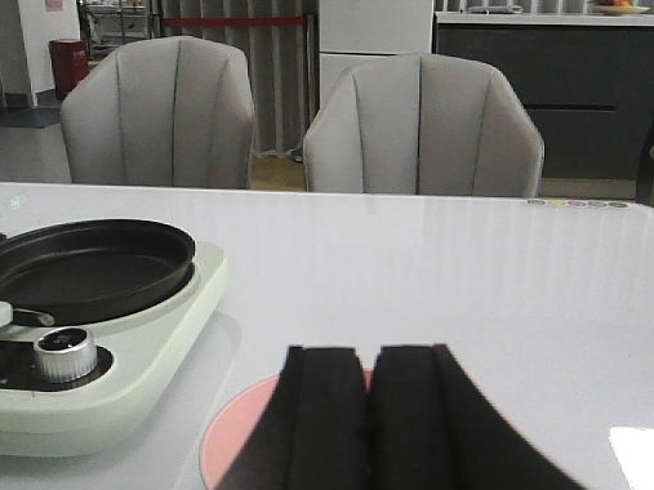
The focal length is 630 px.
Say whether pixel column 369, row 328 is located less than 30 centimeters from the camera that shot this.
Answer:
no
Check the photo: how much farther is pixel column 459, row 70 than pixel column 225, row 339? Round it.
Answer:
Approximately 80 centimeters.
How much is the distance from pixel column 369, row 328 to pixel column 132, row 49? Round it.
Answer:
It's about 134 centimeters.
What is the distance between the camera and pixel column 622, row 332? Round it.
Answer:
It's roughly 55 centimeters from the lens.
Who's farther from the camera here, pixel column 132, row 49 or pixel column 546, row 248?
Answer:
pixel column 132, row 49
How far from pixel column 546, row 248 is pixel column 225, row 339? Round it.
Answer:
Around 40 centimeters.
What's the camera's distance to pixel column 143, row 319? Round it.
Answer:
Somewhere near 45 centimeters.
